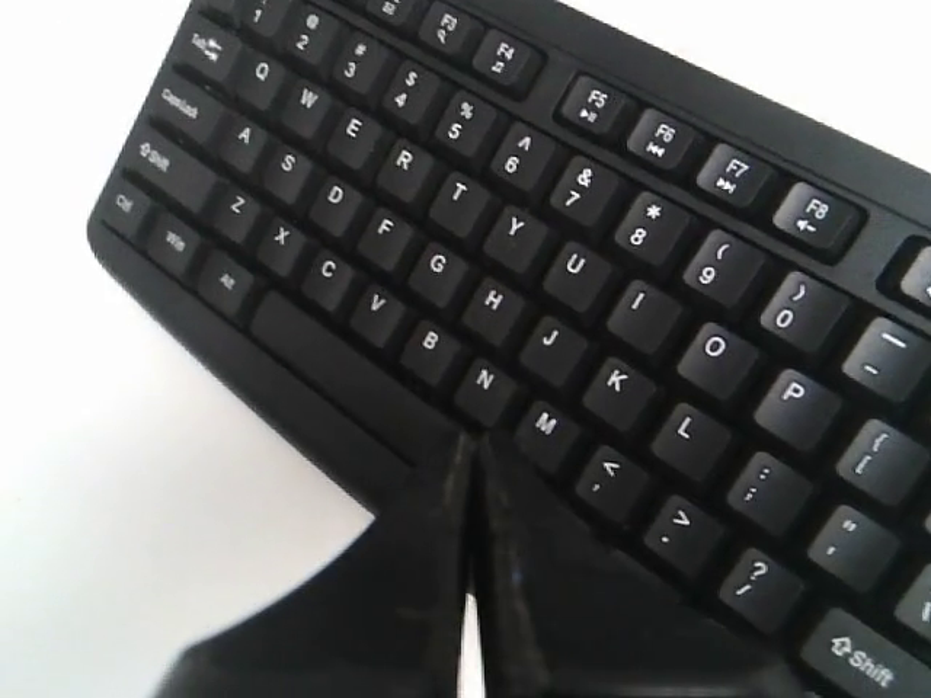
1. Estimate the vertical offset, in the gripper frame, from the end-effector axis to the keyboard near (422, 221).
The gripper's vertical error to the keyboard near (422, 221), expressed in its own frame, is 3.0 cm up.
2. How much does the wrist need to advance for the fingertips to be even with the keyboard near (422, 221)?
Only counting the approach direction, the keyboard near (422, 221) is forward of the fingertip plane by 9.5 cm.
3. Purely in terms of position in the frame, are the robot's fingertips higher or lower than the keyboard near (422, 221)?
The robot's fingertips are lower in the frame.
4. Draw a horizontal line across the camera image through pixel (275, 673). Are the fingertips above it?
Yep.
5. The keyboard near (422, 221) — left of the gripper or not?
yep
